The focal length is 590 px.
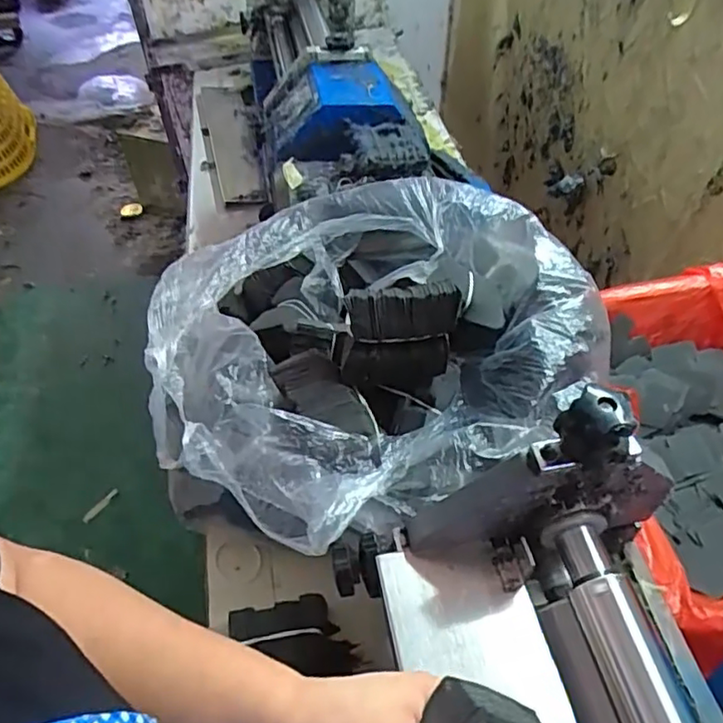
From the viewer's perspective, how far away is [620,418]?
0.351 meters

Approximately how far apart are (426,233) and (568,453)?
1.038ft

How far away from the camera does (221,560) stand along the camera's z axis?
0.622 meters

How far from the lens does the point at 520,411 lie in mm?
502

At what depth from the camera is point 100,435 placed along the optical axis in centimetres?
149.5

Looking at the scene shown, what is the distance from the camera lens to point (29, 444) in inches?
58.20

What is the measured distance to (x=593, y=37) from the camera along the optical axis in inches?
36.09

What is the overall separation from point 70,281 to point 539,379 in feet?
5.318

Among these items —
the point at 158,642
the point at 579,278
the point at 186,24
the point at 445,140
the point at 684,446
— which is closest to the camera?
the point at 158,642

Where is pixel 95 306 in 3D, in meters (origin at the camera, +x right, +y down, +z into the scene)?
(-0.765, -0.158, 1.710)

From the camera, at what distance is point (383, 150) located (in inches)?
27.76

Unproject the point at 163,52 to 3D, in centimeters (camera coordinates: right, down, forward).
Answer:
(-41.2, -64.5, 123.6)

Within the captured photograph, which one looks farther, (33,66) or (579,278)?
(33,66)

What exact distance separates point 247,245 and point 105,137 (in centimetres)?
158.9

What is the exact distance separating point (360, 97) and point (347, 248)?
26.4 centimetres

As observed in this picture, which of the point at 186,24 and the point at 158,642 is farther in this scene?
the point at 186,24

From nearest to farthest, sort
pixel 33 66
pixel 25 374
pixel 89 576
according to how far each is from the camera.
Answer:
pixel 89 576, pixel 25 374, pixel 33 66

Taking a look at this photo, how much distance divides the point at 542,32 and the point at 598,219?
356 millimetres

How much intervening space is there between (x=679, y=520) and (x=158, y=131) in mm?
1537

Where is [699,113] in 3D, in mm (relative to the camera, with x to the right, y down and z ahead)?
(439, -323, 766)

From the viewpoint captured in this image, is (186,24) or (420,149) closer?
(420,149)

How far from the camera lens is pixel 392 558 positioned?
1.436ft

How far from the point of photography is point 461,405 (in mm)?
579
